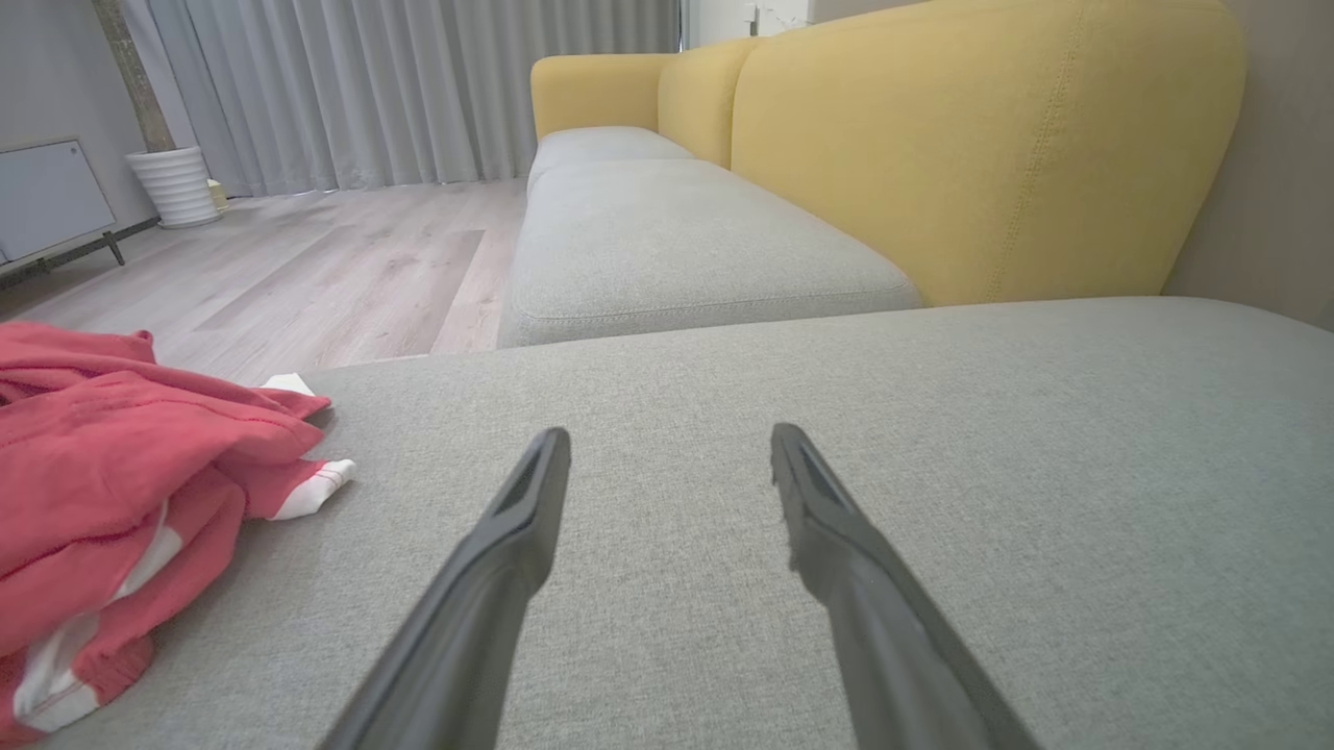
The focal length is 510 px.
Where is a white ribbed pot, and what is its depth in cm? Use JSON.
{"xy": [169, 170], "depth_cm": 241.9}
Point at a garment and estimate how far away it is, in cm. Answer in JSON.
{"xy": [150, 451], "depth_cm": 19.6}
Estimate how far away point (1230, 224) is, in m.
0.605
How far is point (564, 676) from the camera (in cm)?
19.2
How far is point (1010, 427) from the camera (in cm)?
30.3
